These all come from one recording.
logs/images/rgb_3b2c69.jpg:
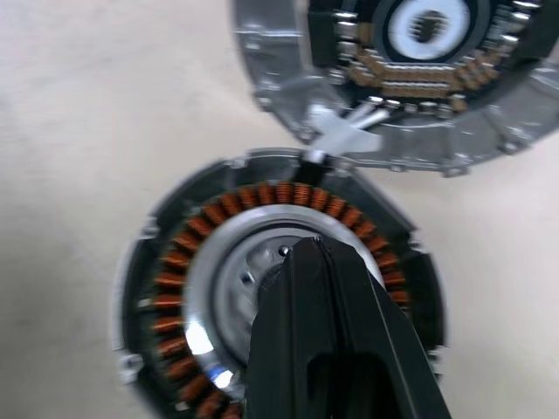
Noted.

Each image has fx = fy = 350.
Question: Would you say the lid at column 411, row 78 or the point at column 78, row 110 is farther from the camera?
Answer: the point at column 78, row 110

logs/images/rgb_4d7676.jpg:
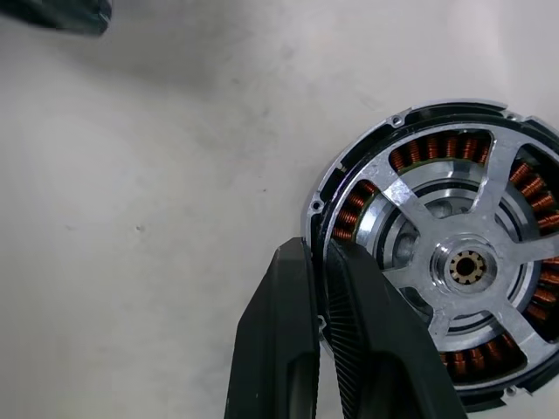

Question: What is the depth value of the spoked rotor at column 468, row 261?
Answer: around 9.0 cm

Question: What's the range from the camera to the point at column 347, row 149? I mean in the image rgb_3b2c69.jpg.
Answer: around 10.9 cm

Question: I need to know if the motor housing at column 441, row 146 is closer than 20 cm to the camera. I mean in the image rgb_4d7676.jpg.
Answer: yep

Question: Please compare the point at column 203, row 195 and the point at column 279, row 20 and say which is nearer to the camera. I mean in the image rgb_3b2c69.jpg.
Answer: the point at column 279, row 20

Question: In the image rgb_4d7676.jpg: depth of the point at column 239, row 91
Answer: around 13.1 cm

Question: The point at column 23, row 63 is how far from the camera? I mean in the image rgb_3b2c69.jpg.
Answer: around 13.9 cm

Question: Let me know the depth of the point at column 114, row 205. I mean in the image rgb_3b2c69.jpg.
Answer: around 12.5 cm

